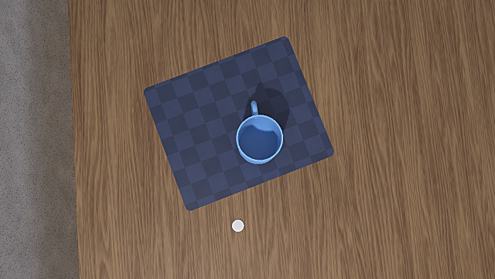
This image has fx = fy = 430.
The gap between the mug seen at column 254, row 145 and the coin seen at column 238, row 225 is 12.3 cm.
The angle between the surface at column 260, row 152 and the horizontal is 0 deg.
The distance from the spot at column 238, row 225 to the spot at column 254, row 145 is 17.2 cm.
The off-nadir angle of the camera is 6 deg.
